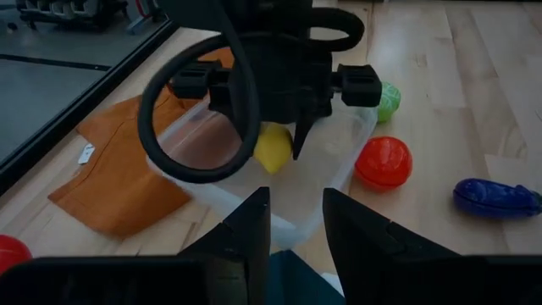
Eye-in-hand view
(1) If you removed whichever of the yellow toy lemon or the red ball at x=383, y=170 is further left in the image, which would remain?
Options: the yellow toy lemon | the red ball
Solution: the red ball
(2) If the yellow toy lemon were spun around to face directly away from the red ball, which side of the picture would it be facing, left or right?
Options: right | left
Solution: left
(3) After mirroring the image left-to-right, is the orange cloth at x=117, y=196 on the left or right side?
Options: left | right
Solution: right
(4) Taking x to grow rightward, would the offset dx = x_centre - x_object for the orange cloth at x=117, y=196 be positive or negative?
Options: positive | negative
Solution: positive
